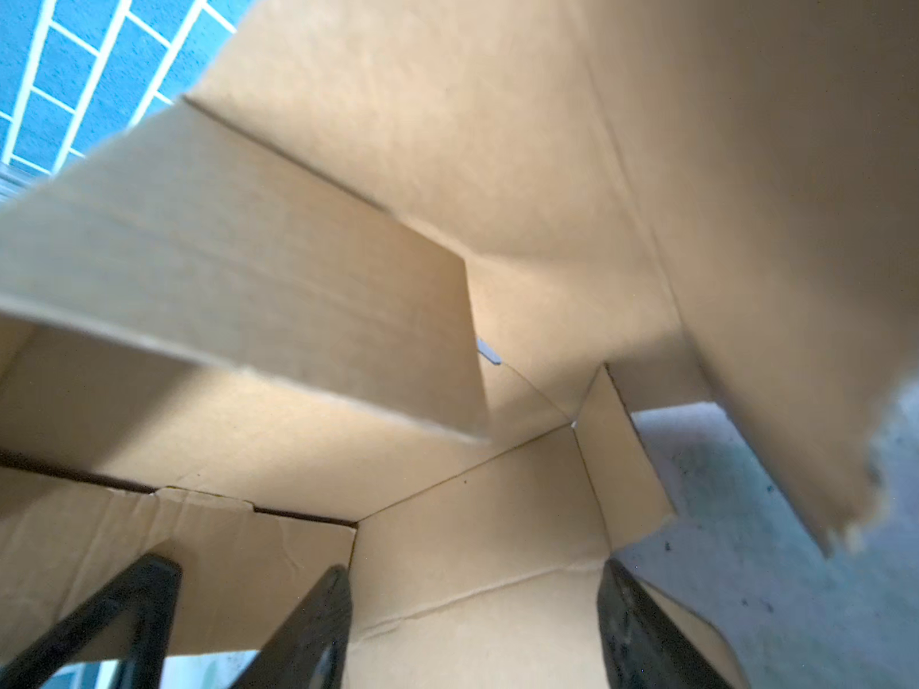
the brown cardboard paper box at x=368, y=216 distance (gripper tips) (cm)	8.1
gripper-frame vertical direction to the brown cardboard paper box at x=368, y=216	up
